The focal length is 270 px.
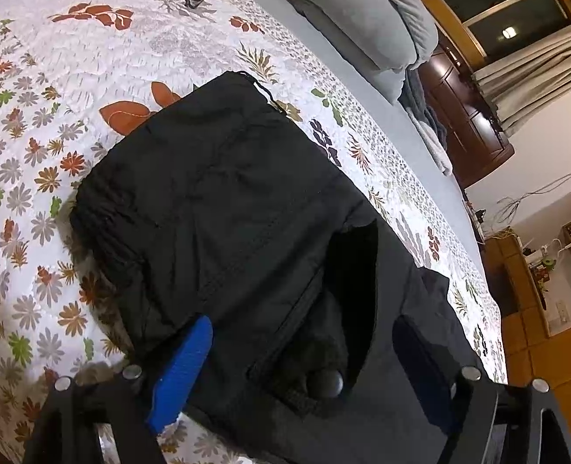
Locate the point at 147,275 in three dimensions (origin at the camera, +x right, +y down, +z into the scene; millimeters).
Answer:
(-56, 17, 99)

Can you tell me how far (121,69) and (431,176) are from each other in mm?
1025

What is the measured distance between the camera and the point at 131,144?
10.1 cm

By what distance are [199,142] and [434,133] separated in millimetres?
1472

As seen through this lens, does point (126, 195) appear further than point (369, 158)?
No

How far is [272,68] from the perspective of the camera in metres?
0.352

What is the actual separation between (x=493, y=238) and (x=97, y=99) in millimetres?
2841

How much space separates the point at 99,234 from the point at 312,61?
0.617 metres

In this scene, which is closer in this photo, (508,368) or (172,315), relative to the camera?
(172,315)

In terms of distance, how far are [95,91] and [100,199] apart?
0.089m

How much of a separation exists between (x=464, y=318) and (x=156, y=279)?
58.8cm

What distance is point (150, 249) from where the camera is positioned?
0.330 ft

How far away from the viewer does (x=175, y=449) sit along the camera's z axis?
82mm

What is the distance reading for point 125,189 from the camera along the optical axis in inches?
3.76

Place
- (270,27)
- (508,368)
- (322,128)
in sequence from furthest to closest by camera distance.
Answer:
(508,368), (270,27), (322,128)

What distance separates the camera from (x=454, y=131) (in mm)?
1578

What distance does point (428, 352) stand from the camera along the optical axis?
2.92 inches

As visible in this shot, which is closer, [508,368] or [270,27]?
[270,27]

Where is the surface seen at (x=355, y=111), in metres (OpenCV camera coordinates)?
(0.160, -0.287, 0.584)

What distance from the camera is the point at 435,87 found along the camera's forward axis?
1.459 m

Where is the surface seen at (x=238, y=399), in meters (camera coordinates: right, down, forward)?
(-0.023, 0.077, 0.108)

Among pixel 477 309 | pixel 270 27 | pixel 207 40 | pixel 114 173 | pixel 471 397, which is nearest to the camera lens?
pixel 471 397

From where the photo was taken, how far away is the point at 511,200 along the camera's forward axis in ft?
5.902
